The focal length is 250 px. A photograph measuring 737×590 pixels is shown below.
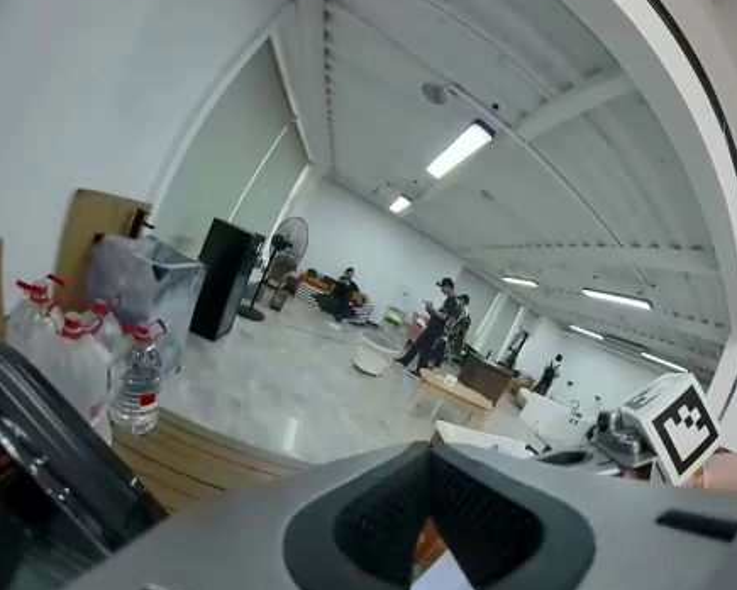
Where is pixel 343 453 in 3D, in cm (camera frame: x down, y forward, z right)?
(109.5, 162.8, -21.9)

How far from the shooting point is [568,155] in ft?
5.441

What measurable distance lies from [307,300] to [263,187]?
2626 millimetres

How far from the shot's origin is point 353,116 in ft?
10.214

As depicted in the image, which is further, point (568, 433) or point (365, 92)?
point (568, 433)

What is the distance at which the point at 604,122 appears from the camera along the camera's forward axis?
113.4 centimetres

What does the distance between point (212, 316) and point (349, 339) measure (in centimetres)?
255.5

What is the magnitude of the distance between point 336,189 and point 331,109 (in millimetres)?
2288

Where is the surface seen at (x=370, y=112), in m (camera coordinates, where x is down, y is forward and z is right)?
(-2.222, 2.860, -0.069)

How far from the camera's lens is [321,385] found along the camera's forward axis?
2526 mm

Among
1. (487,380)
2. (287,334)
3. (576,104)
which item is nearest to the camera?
(576,104)

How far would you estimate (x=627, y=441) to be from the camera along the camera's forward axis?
10.6cm

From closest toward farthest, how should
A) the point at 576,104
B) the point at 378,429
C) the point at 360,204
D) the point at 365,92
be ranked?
the point at 576,104 < the point at 378,429 < the point at 365,92 < the point at 360,204

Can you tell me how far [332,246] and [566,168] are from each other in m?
4.565

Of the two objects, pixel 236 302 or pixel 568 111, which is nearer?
pixel 568 111

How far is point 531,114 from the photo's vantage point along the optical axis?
150.8cm

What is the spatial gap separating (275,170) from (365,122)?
4.826ft

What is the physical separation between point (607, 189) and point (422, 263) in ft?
13.437

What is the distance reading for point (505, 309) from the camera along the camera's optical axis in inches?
200.54

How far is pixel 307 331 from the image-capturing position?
398.0 cm

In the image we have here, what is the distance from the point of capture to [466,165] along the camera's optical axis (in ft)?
8.795

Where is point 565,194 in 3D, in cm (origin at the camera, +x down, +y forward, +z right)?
(-113.8, 212.7, 200.1)

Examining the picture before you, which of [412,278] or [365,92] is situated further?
[412,278]
